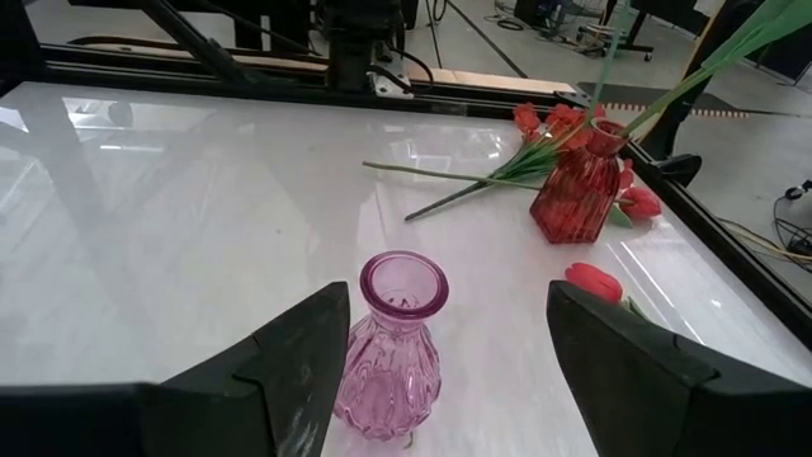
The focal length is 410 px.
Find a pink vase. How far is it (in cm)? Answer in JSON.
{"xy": [390, 382], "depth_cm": 19.2}
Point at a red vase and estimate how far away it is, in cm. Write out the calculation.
Location: (571, 207)
Edges: (553, 242), (614, 122)
Span in pixels = sqrt((614 - 553)**2 + (242 - 122)**2) = 135 px
Actual span ~ 11.8 cm
Depth = focal length * actual span / span in pixels = 410 * 11.8 / 135 = 35.8 cm
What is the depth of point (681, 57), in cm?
467.9
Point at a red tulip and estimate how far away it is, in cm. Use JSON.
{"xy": [585, 277], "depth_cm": 33.7}
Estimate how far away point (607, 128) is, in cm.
35.2
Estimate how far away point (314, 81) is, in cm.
55.3
